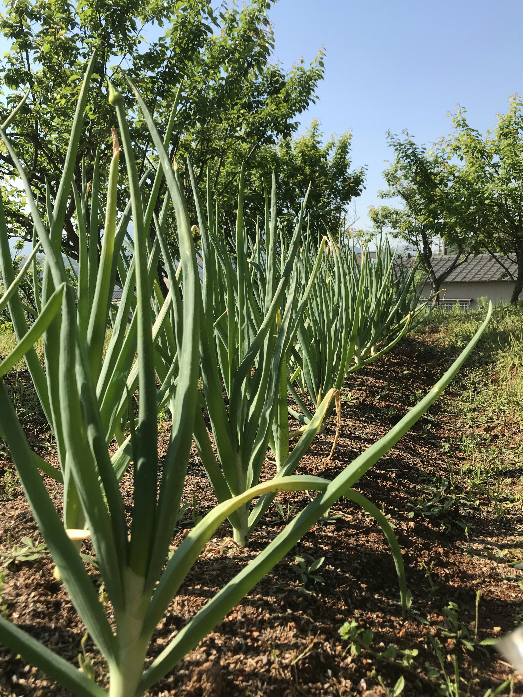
**Question:** How much is the distance from the long green leaf @ x=293, y=531 to the small green weed sprout @ x=86, y=660?
**Answer:** around 0.316 m

**Question:** What's the span of the long green leaf @ x=293, y=531 along its longest direction?
**Answer:** around 0.524 m

**Question:** Which is further into the scene, the long green leaf @ x=293, y=531 or the small green weed sprout @ x=86, y=660?
**Answer:** the small green weed sprout

